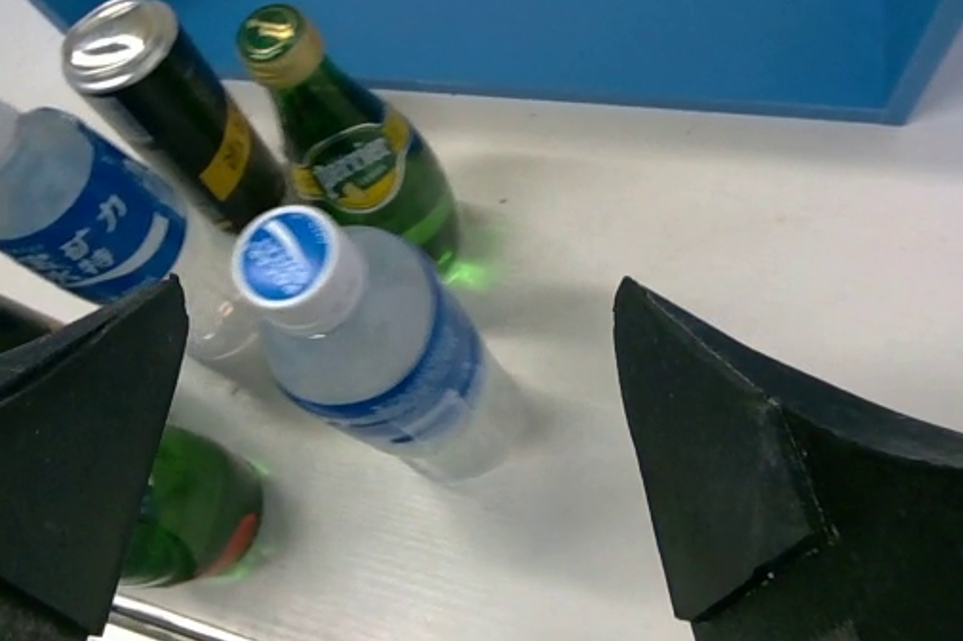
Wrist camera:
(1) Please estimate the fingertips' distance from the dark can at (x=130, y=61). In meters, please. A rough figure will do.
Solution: 0.23 meters
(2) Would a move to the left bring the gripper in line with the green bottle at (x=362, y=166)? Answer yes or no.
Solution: yes
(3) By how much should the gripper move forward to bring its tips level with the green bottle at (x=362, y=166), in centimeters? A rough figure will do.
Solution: 13 centimeters
